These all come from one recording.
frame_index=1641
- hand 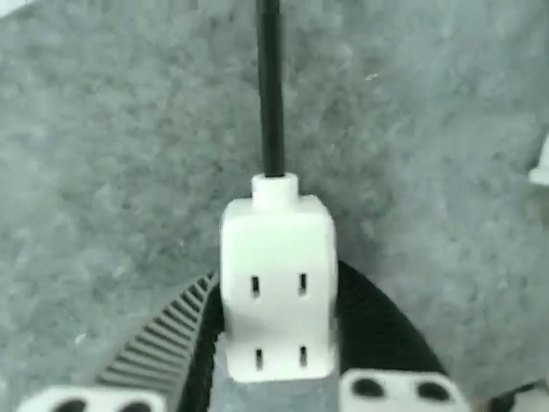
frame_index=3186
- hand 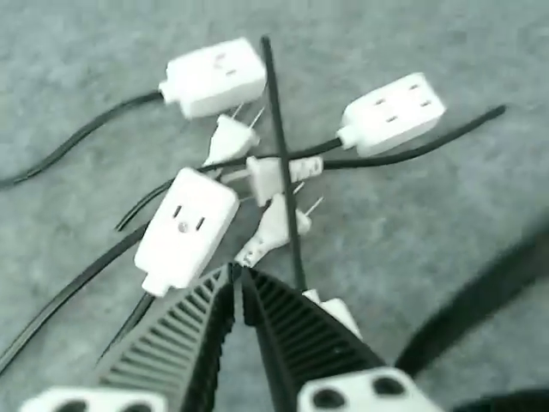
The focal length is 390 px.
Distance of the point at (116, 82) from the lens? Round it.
About 17 centimeters from the camera.
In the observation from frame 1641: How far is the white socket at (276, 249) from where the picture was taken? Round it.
It's 10 centimeters away.
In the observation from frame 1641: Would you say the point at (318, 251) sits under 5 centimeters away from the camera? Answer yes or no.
No.
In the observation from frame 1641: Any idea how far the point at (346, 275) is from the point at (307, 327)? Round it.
Estimated: 2 centimeters.
